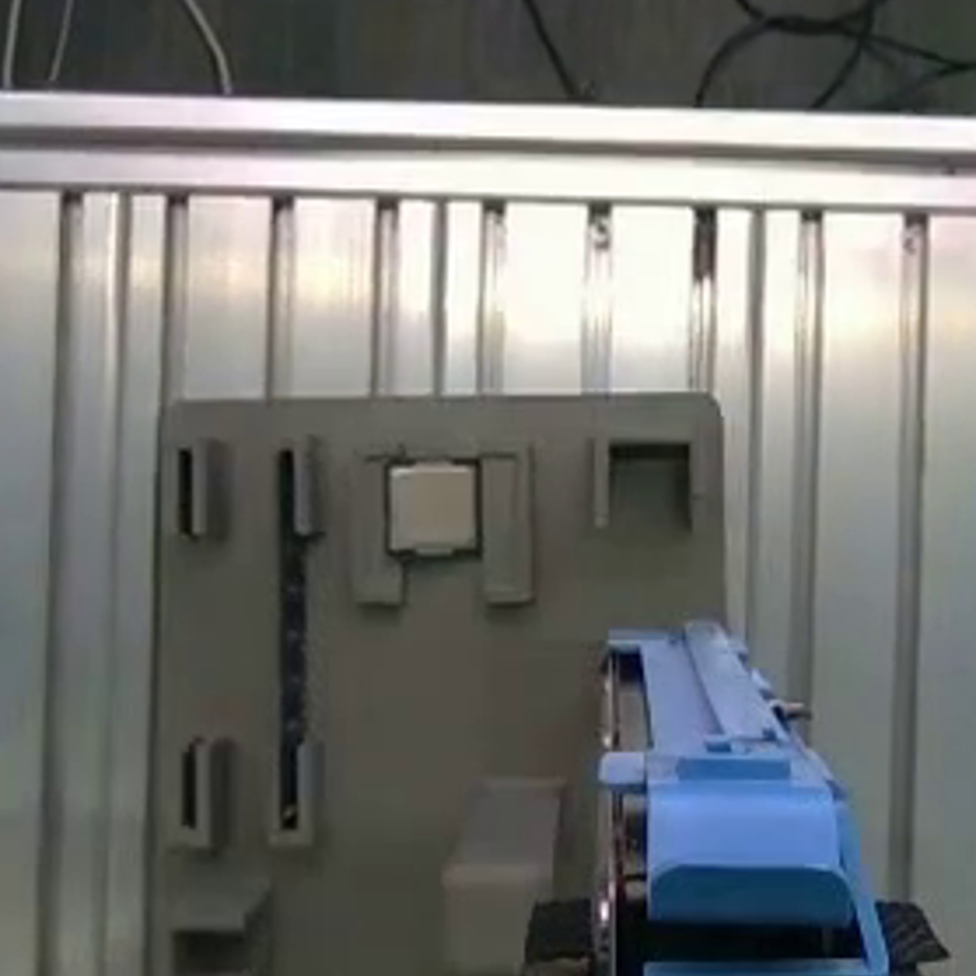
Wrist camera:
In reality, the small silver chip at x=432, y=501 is 3 cm wide.
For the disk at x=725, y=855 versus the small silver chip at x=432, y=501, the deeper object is the small silver chip.
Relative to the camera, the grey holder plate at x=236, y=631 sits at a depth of 51 cm.
